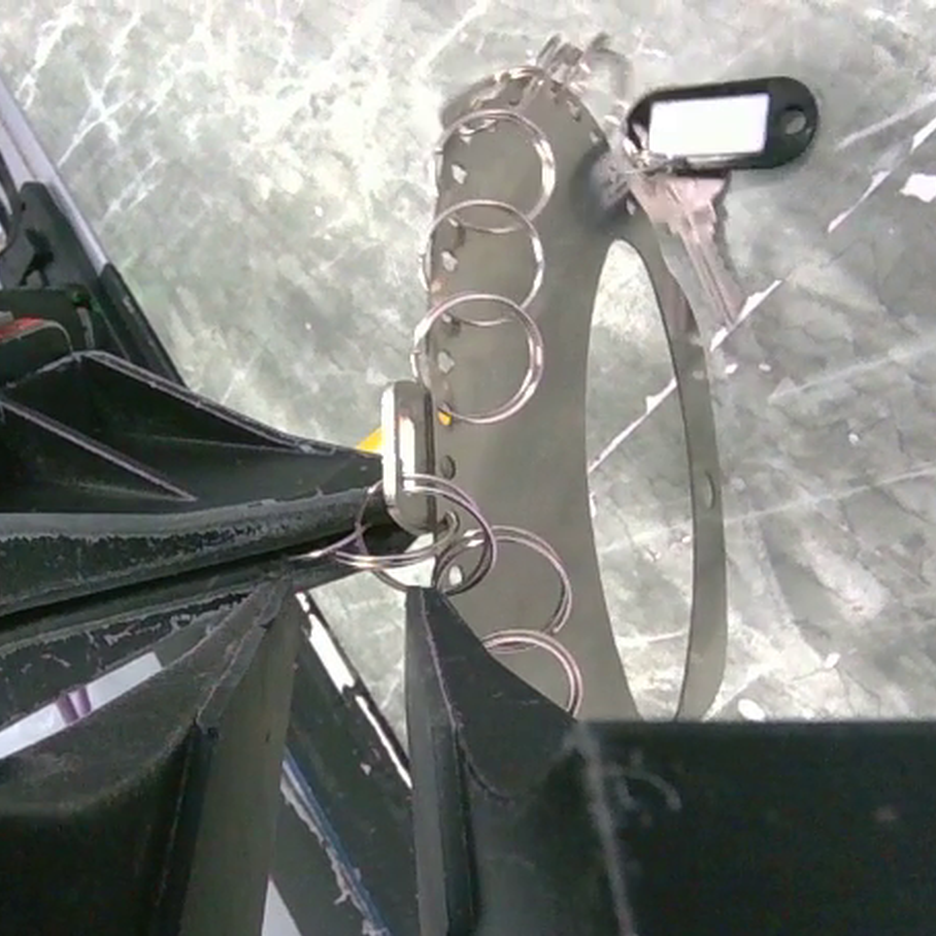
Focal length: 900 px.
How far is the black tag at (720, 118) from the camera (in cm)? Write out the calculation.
Physical size: about 2.2 cm
Edges: (717, 84), (726, 172)
Size in pixels = sqrt((726 - 717)^2 + (172 - 84)^2) = 88 px
Distance = focal length * physical size / size in pixels = 900 * 2.2 / 88 = 22.5 cm
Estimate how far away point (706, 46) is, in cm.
23.7
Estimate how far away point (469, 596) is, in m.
0.15
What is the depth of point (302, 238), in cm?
35.4
